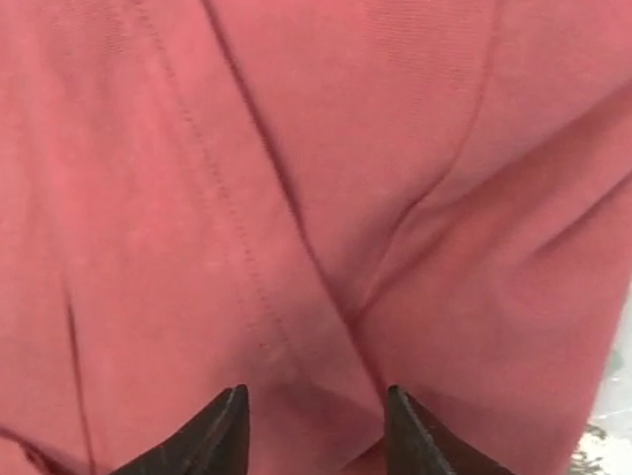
How far does the hand need to go straight ahead to be even with the red cloth near (125, 172) in centimetres? Number only. -> 5.4
How far sideways must you move the gripper to be aligned with the red cloth near (125, 172) in centimetres? -> 4.9 left
